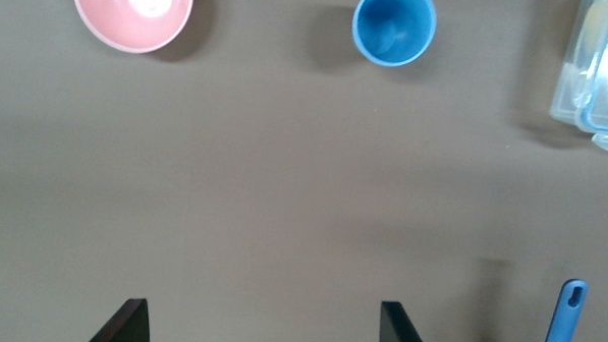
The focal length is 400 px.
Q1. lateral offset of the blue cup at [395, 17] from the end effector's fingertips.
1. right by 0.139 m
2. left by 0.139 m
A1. 1

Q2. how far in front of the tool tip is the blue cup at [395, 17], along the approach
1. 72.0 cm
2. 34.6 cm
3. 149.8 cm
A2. 2

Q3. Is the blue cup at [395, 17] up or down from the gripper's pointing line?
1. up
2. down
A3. 1

